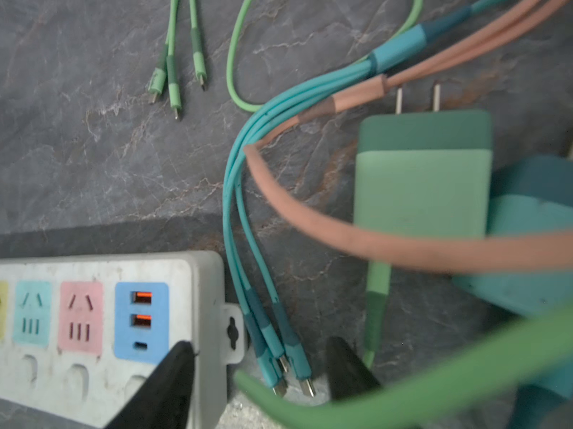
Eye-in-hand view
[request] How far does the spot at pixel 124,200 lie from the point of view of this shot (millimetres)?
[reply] 153 millimetres
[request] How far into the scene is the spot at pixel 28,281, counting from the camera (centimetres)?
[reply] 12.8 centimetres
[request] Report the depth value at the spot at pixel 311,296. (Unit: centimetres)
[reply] 11.8 centimetres
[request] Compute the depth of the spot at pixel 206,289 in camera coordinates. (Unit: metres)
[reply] 0.109 metres
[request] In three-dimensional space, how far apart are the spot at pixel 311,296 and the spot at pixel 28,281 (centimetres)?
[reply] 16.7 centimetres
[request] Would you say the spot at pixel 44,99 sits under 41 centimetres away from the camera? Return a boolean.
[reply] true
